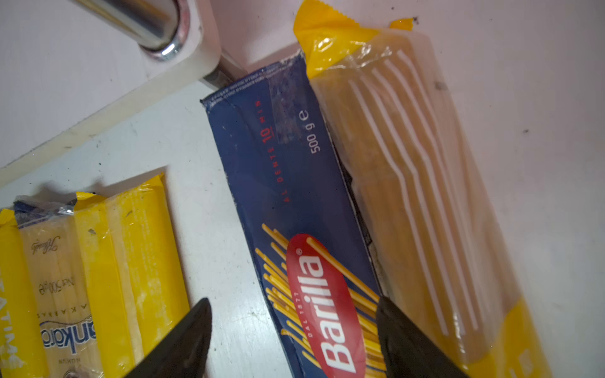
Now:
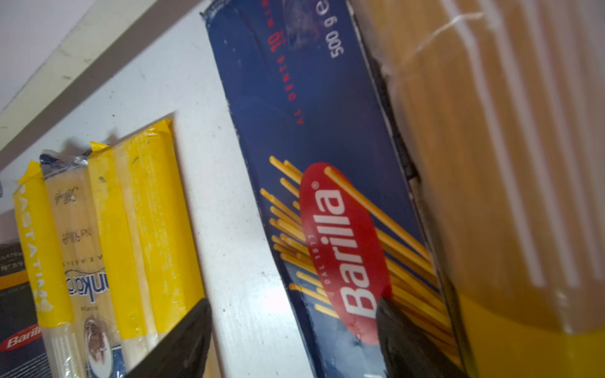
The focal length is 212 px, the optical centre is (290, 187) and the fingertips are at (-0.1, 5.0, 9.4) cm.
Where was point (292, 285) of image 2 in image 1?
[283, 330]
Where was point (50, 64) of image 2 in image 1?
[56, 140]
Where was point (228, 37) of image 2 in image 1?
[226, 124]
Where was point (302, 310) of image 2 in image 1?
[293, 354]
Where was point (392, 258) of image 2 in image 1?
[364, 314]
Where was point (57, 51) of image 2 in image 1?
[66, 132]
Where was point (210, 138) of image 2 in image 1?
[201, 192]
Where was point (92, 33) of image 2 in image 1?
[102, 119]
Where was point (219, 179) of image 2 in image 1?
[211, 228]
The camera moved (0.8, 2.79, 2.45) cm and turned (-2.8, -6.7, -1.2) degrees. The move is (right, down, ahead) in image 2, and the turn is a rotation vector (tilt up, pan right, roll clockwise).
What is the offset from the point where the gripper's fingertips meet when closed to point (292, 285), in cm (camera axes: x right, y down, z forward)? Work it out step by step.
In image 1: (283, 330)
Lens distortion: small, but non-square pixels can throw off triangulation
Estimated depth ≈ 10.8 cm
Right of the camera ≈ 0.1 cm
Down from the camera ≈ 4.6 cm
Offset = (right, down, depth) − fingertips = (0.1, 4.6, 10.8) − (-0.1, 5.0, 9.4) = (0.2, -0.4, 1.4) cm
Between the fingers? maybe
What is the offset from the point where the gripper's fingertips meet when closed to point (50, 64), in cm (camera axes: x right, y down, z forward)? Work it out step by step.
In image 1: (56, 140)
Lens distortion: small
Corrected for the turn = (56, 140) rotated by (2.8, 6.7, 1.2) degrees = (104, 131)
Disparity in y = 131 − 64 = 67 px
Pixels from centre = 131 − 187 = -56 px
Depth = (focal length × move down − pixels from centre × move ahead) / disparity = (212 × 2.79 − (-56) × 2.45) / 67 = (591.48 − (-137.2)) / 67 = 728.68 / 67 = 10.9 cm
Right of the camera ≈ -12.3 cm
Down from the camera ≈ -6.0 cm
Offset = (right, down, depth) − fingertips = (-12.3, -6.0, 10.9) − (-0.1, 5.0, 9.4) = (-12.2, -11.0, 1.5) cm
Between the fingers? no
